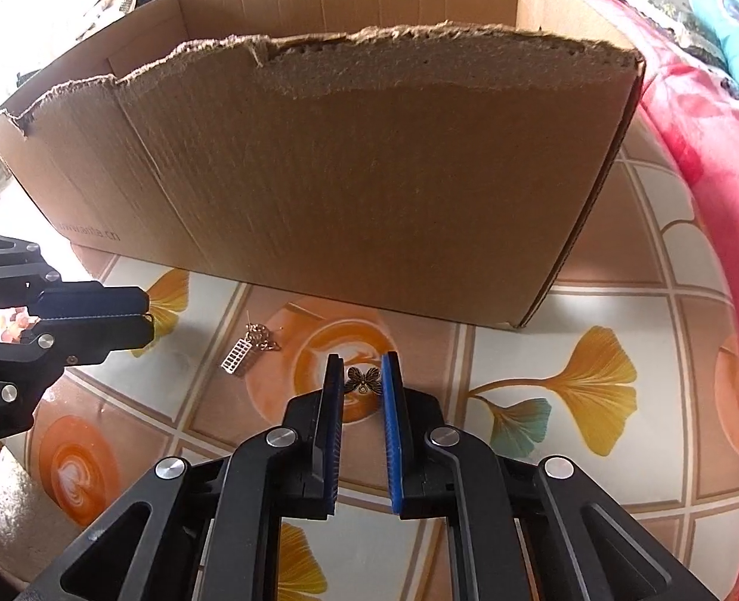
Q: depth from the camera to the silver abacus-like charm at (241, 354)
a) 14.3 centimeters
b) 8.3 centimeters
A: a
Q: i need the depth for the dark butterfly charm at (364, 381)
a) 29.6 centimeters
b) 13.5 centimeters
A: b
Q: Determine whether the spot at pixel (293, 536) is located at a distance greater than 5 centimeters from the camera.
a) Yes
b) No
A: a
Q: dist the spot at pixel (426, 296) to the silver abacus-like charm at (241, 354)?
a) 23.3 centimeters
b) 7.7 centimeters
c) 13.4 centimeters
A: b
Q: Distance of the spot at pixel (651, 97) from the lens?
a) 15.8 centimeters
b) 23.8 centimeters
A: b
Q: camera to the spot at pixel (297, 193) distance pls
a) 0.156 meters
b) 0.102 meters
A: b
